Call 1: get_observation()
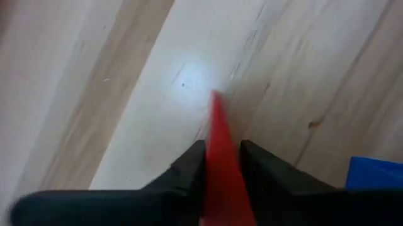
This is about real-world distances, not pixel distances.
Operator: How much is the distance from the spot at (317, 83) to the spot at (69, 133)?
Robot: 14.2 centimetres.
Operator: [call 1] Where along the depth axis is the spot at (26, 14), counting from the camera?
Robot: 11.7 centimetres.
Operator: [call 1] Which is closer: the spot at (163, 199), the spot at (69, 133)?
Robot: The spot at (163, 199).
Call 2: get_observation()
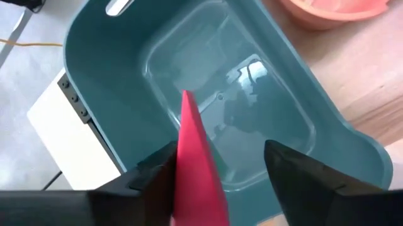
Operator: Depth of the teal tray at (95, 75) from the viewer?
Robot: 16.8 centimetres.
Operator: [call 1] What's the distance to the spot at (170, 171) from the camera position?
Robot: 7.1 centimetres.
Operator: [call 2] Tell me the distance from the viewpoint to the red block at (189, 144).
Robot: 8.8 centimetres.
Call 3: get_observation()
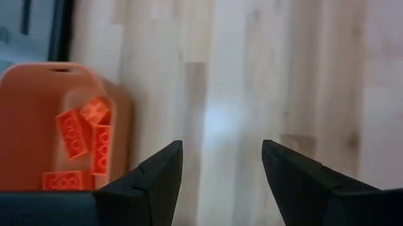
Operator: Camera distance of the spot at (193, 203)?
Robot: 26.0 centimetres.
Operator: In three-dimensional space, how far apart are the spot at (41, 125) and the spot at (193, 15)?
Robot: 26.2 centimetres.
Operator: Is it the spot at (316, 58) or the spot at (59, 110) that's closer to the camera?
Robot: The spot at (316, 58).
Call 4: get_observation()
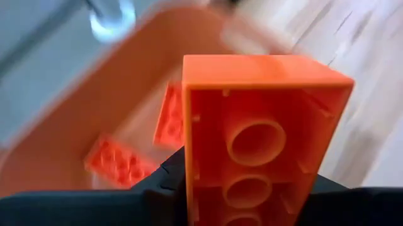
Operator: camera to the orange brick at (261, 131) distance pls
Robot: 5.2 centimetres.
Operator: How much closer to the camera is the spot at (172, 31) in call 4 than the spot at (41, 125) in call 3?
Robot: 9.3 centimetres.
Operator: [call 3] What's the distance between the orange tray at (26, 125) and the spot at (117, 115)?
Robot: 13.7 centimetres.
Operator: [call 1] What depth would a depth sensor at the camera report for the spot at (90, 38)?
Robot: 11.5 centimetres.
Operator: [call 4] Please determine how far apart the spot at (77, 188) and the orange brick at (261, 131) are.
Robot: 20.4 centimetres.
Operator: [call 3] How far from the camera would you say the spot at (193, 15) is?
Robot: 27.5 centimetres.
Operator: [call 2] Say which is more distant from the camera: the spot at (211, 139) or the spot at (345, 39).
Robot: The spot at (211, 139).
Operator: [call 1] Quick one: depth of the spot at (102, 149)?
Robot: 11.9 centimetres.
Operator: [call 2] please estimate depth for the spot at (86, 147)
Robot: 27.1 centimetres.
